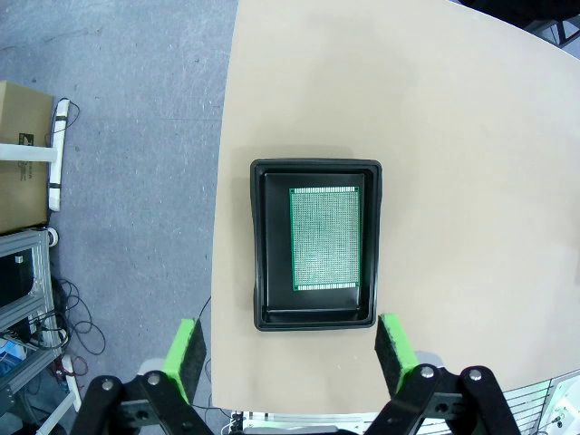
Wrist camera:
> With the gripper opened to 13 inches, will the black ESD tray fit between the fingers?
Yes
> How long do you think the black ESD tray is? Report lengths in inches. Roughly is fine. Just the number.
7
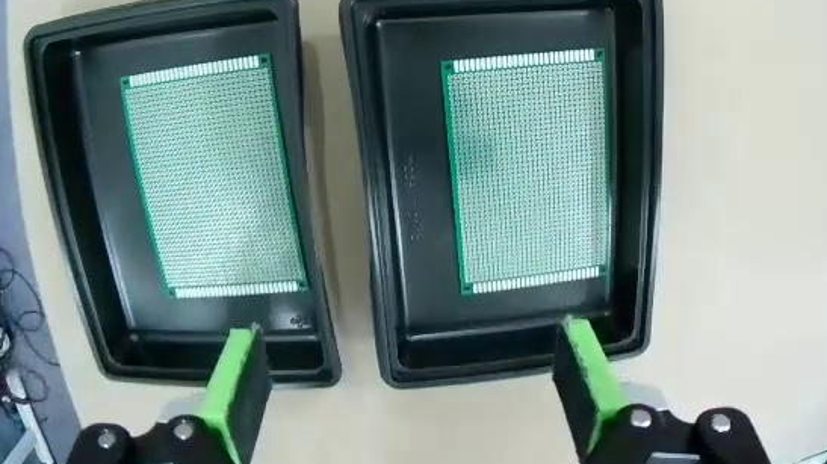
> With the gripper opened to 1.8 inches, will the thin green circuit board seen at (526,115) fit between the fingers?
No
